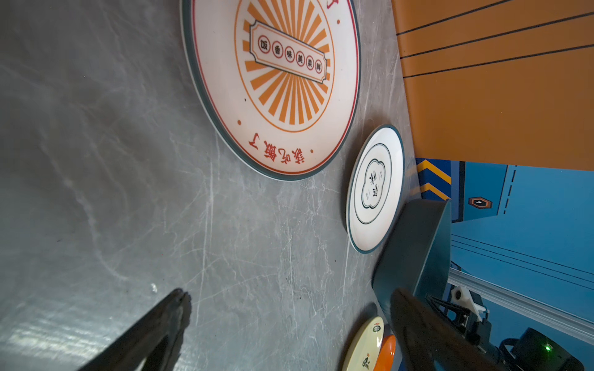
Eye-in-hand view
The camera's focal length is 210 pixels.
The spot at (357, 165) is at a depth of 25.1 centimeters.
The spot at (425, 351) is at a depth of 7.8 centimeters.
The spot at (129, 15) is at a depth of 10.8 centimeters.
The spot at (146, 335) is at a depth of 6.5 centimeters.
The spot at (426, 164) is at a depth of 51.2 centimeters.
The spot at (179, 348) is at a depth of 8.4 centimeters.
